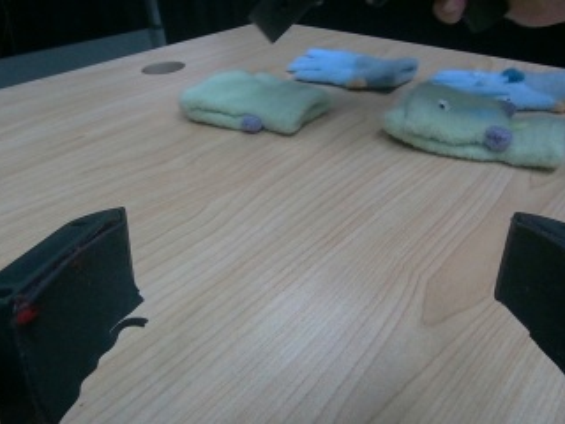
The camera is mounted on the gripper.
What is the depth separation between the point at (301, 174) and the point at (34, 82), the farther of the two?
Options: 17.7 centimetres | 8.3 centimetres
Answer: 17.7 centimetres
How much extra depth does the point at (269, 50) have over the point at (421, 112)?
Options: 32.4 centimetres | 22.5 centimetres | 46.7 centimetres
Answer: 22.5 centimetres
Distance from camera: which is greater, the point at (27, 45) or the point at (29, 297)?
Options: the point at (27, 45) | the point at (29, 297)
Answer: the point at (27, 45)
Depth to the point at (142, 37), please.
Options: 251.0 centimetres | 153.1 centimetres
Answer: 153.1 centimetres
